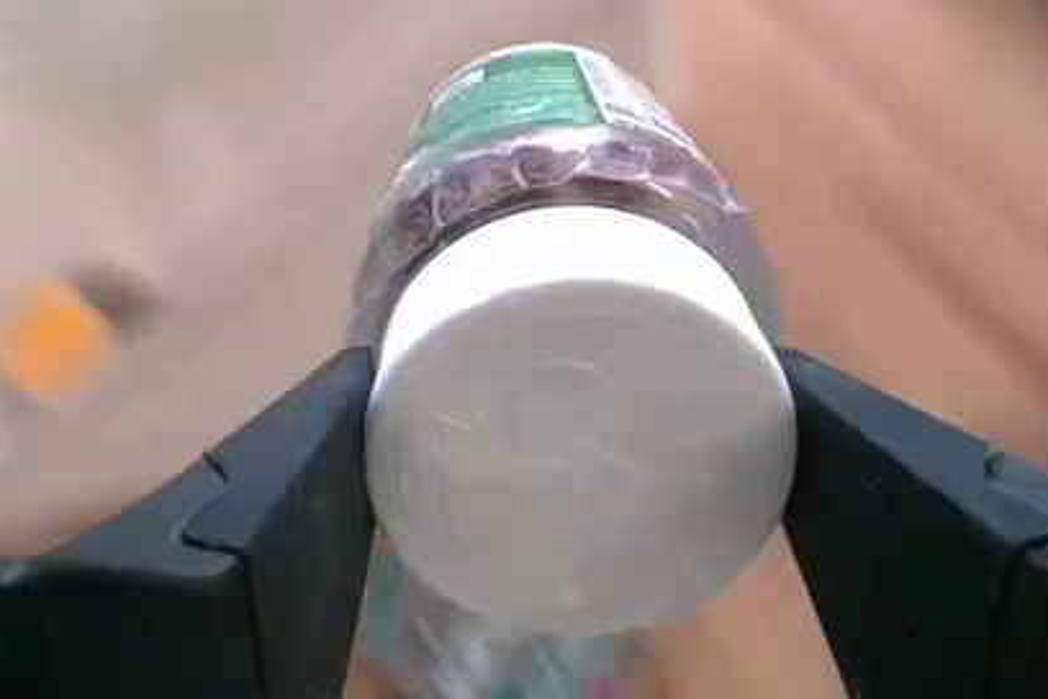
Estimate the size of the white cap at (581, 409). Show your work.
Real size ≈ 5.1 cm
Opposite edges: (581, 206), (581, 633)
Apparent size = 633 - 206 = 427 px
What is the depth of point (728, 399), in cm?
8.9
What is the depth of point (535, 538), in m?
0.094
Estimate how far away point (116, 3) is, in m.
0.499
